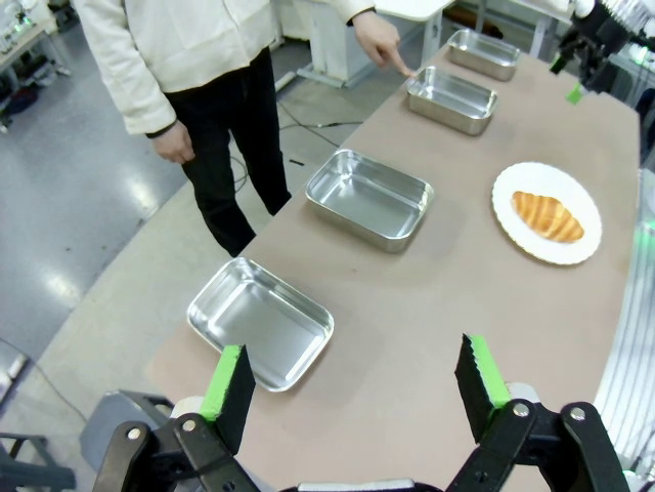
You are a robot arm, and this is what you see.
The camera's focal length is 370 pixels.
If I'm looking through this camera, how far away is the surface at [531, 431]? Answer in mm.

~81 mm

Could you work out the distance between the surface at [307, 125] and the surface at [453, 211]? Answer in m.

~1.640 m

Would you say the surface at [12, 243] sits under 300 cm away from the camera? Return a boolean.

True

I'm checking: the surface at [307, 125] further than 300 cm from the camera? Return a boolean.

False

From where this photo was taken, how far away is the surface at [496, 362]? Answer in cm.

~47.4 cm

